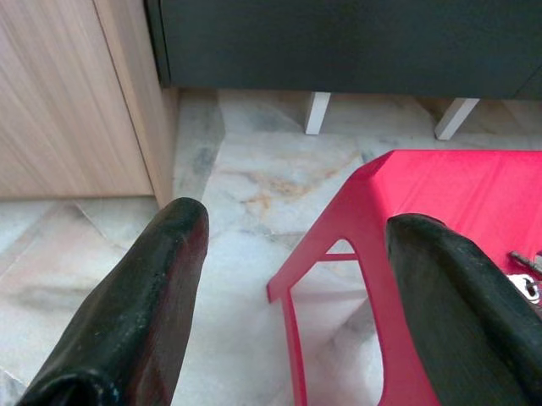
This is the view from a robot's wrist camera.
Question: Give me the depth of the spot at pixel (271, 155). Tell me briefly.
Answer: Roughly 899 mm.

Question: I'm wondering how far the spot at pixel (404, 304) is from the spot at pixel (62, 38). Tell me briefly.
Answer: ~469 mm

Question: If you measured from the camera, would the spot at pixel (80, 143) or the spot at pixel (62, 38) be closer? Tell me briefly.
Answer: The spot at pixel (62, 38) is closest.

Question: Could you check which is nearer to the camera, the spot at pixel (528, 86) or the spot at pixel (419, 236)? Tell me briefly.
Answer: The spot at pixel (419, 236), I think.

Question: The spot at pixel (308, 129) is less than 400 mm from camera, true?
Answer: No

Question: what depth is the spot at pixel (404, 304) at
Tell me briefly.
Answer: Looks like 93 mm.

